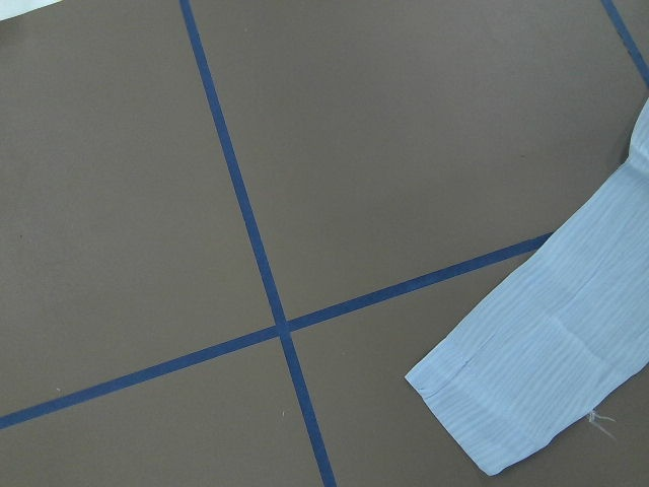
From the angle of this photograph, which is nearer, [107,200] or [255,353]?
[255,353]

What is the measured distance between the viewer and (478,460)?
38.1 cm

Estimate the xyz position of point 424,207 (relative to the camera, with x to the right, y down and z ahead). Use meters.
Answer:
(0.091, -0.035, 0.431)

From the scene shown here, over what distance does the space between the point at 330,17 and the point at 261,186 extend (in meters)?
0.190

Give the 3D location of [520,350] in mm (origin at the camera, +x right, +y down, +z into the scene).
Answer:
(165, 88, 398)

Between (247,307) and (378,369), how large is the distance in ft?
0.414

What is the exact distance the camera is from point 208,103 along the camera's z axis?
1.525 feet

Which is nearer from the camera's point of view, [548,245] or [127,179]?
[548,245]

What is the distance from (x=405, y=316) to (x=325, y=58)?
0.865ft

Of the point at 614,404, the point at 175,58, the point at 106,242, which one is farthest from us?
the point at 175,58

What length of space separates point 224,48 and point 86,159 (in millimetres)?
176

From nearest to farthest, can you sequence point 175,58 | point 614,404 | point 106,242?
1. point 614,404
2. point 106,242
3. point 175,58

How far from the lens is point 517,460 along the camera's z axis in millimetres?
378

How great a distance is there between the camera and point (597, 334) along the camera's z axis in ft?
1.305

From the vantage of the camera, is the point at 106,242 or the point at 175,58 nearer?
the point at 106,242

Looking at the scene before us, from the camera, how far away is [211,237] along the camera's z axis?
1.428 feet

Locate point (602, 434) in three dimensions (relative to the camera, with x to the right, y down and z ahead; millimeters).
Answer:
(226, 153, 382)

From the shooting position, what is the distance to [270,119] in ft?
1.502

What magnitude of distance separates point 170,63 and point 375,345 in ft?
1.126

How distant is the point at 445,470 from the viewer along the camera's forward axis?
383 millimetres

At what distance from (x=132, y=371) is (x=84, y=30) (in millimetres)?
353

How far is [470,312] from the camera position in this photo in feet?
1.339

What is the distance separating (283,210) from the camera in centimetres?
43.7
